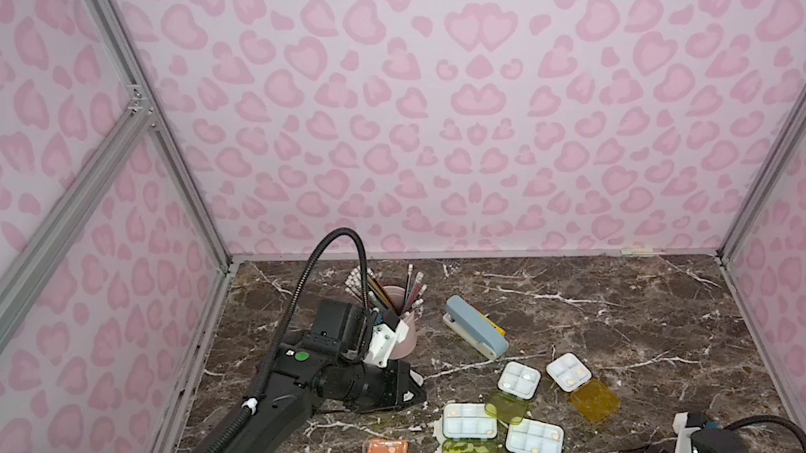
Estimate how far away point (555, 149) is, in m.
1.069
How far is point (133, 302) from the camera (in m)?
0.954
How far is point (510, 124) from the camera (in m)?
1.026
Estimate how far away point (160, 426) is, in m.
1.021
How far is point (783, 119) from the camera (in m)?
1.016
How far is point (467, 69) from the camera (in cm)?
94.9
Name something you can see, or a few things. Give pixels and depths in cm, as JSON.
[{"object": "white pillbox yellow lid", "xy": [597, 402], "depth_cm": 99.2}, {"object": "blue grey stapler", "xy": [465, 319], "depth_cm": 105.2}]
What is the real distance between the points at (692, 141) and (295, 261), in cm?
89.2
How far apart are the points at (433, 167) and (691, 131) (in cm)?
51.2
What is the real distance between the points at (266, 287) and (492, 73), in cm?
65.9
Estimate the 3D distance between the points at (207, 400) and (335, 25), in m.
0.713
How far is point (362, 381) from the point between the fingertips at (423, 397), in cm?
14.4
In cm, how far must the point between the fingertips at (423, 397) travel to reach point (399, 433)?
17.3
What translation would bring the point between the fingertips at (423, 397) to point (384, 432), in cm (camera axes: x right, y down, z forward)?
-7.5, 8.8, 14.1
